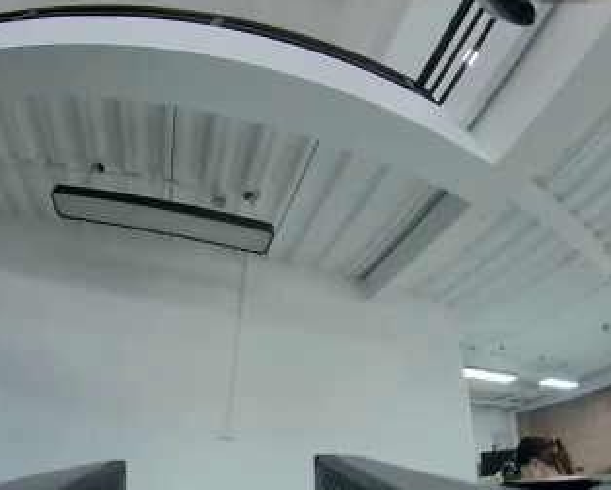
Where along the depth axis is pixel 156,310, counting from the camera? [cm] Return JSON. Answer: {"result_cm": 155.2}
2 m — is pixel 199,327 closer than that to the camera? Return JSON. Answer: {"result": true}
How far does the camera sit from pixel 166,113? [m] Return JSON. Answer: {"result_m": 1.264}
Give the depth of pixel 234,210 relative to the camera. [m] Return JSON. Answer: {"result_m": 1.738}
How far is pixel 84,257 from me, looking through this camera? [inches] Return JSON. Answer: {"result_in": 61.2}
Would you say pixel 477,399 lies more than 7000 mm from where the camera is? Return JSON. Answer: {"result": false}
